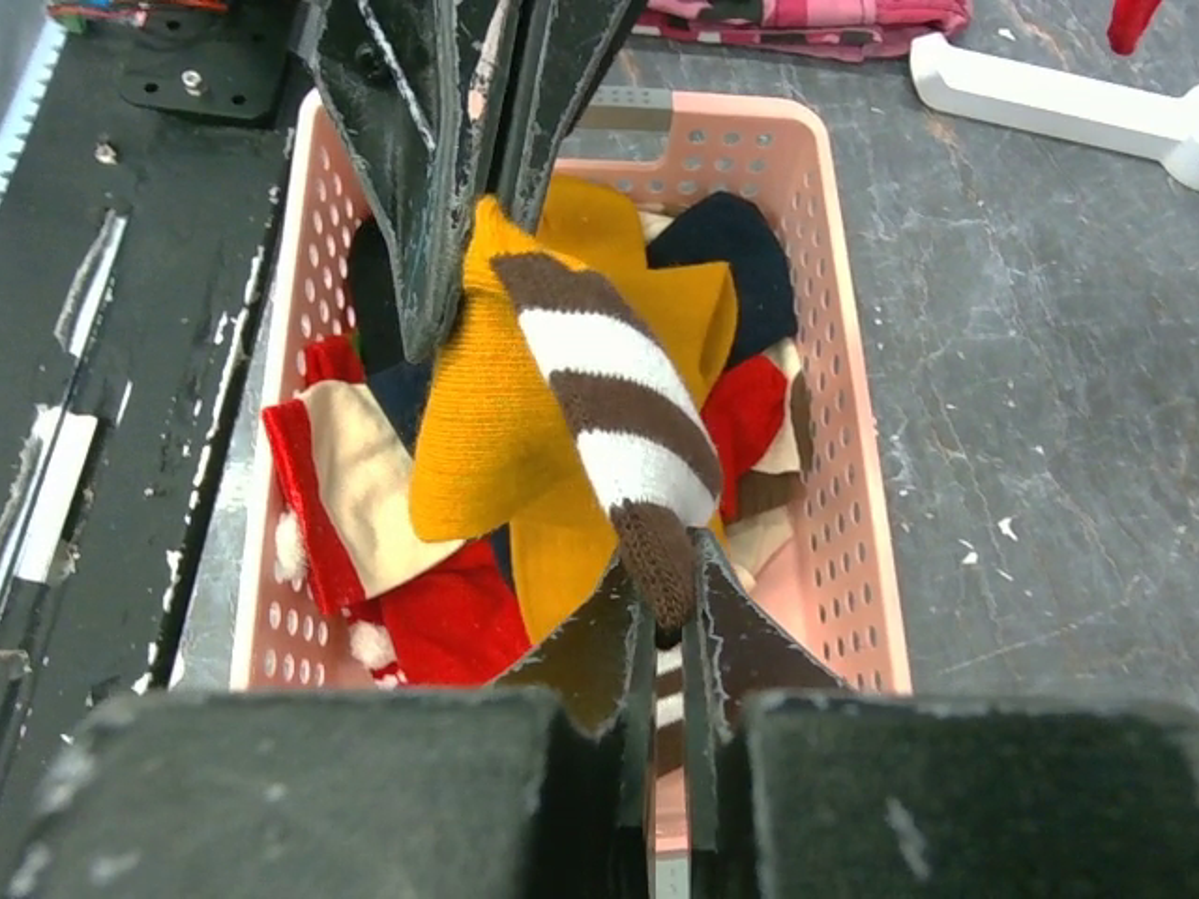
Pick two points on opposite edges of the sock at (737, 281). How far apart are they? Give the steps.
Physical size ~ 7.1 cm
Opposite edges: (685, 213), (781, 338)
Size in the image = sqrt((781 - 685)**2 + (338 - 213)**2) = 158 px
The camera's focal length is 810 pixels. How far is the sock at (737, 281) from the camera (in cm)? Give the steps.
Distance from the camera = focal length * physical size / size in the image = 810 * 7.1 / 158 = 36.4 cm
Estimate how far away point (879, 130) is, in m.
0.452
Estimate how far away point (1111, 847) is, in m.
0.031
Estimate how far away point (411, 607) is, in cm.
29.6
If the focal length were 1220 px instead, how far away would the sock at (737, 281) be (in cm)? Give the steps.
Distance from the camera = focal length * physical size / size in the image = 1220 * 7.1 / 158 = 54.8 cm
